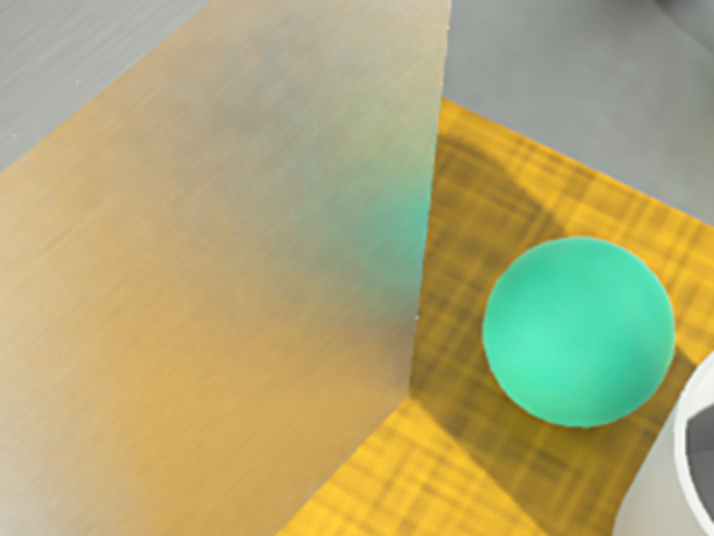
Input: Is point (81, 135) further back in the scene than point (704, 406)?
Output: no
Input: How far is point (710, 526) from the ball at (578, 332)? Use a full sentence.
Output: A string stretched from point (710, 526) to the ball at (578, 332) would measure 0.090 m.
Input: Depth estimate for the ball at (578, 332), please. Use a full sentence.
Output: Relative to the camera, the ball at (578, 332) sits at a depth of 0.446 m.
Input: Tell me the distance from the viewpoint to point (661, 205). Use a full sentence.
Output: Point (661, 205) is at a depth of 0.540 m.
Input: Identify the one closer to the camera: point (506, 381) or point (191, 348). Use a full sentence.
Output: Comparing how far point (506, 381) and point (191, 348) are from the camera, the nearer is point (191, 348).
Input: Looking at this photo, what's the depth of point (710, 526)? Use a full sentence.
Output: Measured from the camera, point (710, 526) is 0.375 m away.
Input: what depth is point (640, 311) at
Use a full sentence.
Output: The depth of point (640, 311) is 0.450 m.
